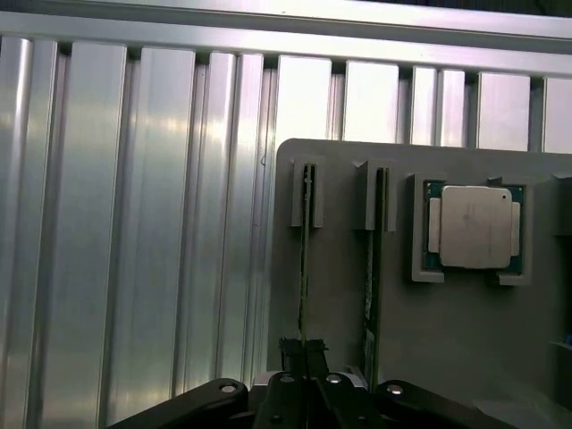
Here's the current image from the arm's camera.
Depth estimate for the gray holder located at (343, 304), please. Give it in cm. Digits only.
19.4
I need to know: is the spot at pixel (279, 96) nearer the camera than the spot at pixel (264, 379) is? Reply YES or NO.
NO
Give the depth of the processor located at (473, 226) relative to the camera. Give it in cm. Digits only.
18.4
How far into the scene is the spot at pixel (399, 230), counting from the camera in cm? Digits only.
19.6
how far away is the spot at pixel (21, 408) from the camera in this shot
Give it in cm. Digits only.
19.2
Let me know the depth of the spot at pixel (97, 204). Give it in cm. Digits only.
19.7
Judging from the image, how far is the gray holder located at (343, 304) from the processor located at (473, 226) in cm? Digits only.
8.0
is the spot at pixel (70, 367) further away than 30 centimeters from cam
Reply YES or NO.
NO
